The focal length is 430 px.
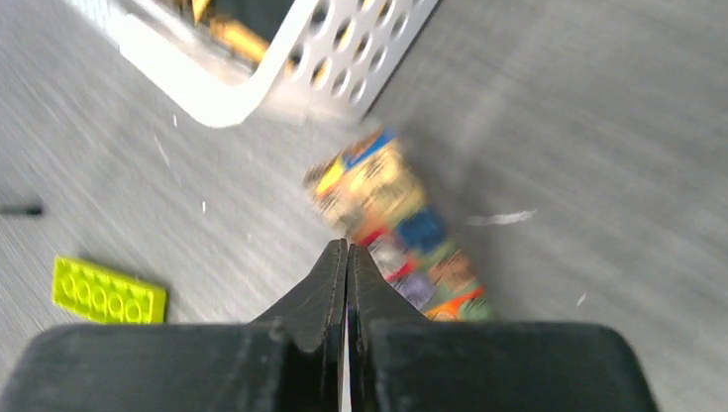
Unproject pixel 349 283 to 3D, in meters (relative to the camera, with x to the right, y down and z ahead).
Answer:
(-0.004, 0.019, 0.105)

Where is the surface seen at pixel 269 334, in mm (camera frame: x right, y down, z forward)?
(-8, 10, 34)

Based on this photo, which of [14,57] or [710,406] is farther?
[14,57]

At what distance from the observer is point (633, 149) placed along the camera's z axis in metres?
0.15

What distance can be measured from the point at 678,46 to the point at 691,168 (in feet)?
0.14

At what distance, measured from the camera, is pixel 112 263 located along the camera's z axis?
276 millimetres

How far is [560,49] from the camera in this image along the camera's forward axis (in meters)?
0.16

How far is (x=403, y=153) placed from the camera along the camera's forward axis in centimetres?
19.1

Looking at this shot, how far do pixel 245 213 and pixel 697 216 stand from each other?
196 millimetres

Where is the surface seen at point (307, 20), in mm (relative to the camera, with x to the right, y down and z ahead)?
(-16, -51, 116)

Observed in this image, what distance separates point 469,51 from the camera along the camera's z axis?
179 mm

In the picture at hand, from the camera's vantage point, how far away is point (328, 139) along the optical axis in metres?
0.21

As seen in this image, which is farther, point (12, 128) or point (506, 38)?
point (12, 128)

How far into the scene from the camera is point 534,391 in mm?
31

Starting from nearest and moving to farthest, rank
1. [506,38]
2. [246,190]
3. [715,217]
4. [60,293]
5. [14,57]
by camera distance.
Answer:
[715,217], [506,38], [246,190], [60,293], [14,57]

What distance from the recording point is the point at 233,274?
23.3 centimetres

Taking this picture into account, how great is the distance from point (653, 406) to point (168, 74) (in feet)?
0.48

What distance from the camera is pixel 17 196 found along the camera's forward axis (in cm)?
32.3

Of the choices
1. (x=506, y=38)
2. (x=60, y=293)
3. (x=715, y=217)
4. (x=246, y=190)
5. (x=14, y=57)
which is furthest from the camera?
(x=14, y=57)

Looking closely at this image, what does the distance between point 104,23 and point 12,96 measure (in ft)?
0.83

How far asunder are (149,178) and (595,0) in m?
0.25

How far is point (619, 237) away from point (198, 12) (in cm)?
17.7

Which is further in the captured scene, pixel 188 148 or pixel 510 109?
pixel 188 148
